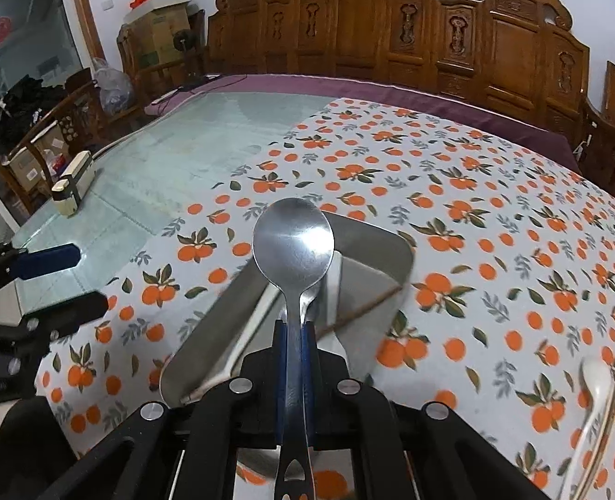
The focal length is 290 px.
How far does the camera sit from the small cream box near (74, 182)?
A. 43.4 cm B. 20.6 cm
A
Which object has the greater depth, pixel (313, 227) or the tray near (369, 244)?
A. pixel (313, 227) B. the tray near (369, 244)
B
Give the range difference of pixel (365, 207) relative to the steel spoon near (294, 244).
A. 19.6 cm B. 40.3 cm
A
